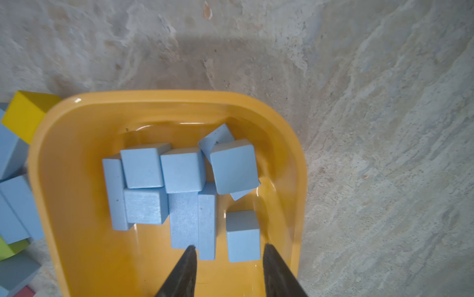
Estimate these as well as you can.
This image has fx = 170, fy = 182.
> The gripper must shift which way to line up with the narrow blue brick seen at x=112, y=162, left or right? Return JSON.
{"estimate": "left"}
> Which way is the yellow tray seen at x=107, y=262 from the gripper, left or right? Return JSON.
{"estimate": "left"}
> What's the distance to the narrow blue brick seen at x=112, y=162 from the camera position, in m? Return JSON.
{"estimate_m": 0.132}
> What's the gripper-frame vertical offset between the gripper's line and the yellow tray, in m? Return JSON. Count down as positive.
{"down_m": 0.059}
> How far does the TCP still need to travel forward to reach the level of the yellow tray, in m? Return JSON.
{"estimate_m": 0.030}
